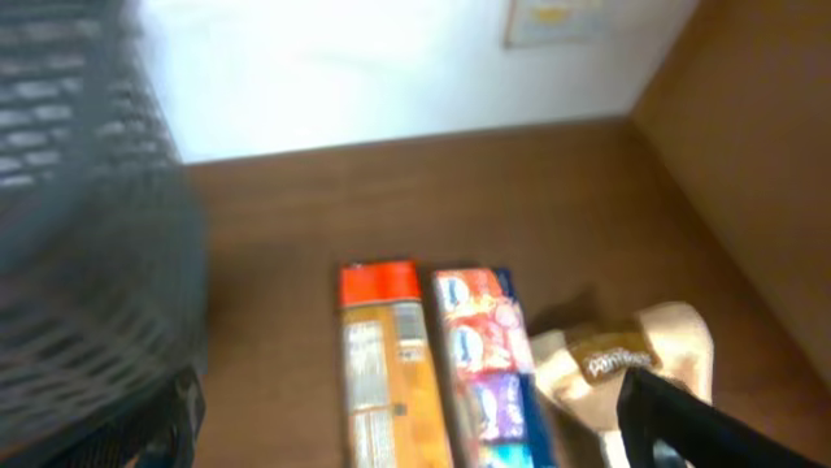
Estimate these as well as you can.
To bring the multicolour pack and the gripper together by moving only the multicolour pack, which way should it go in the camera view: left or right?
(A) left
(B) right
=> (A)
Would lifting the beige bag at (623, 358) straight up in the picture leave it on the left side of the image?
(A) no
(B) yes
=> (A)
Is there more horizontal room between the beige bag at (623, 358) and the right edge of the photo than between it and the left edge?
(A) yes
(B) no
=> (B)
